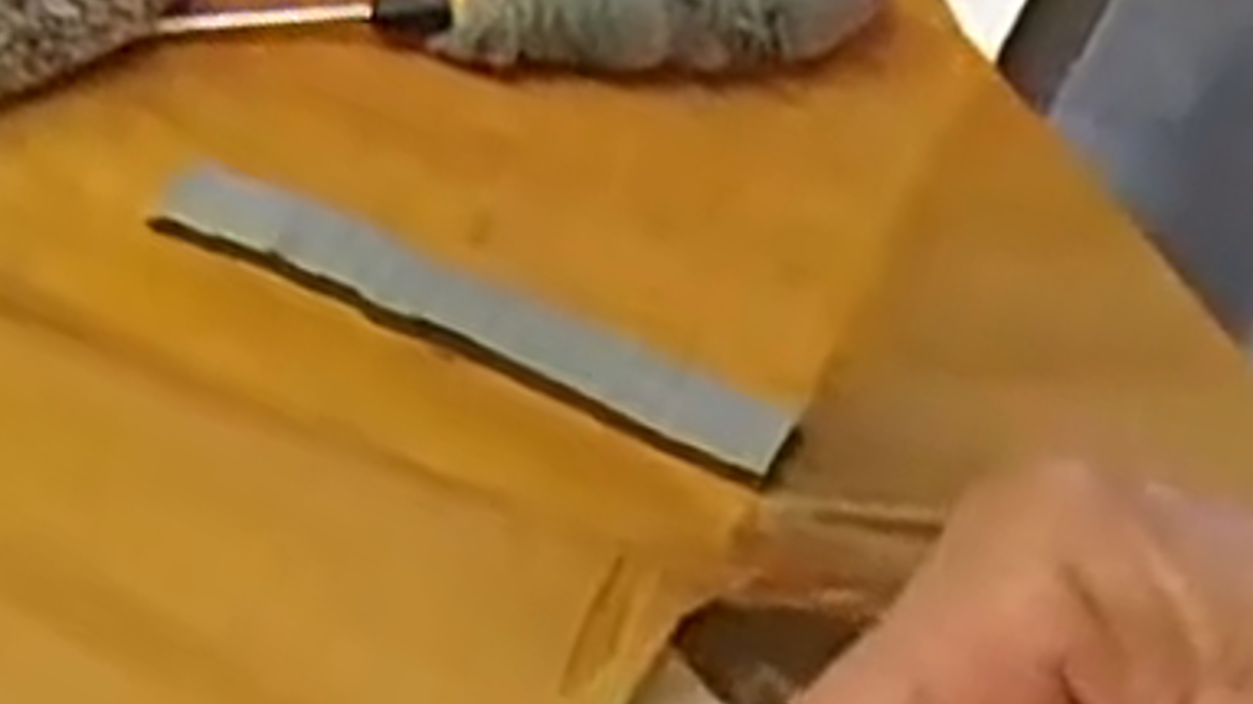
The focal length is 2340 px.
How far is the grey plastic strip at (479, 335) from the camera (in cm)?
36.3
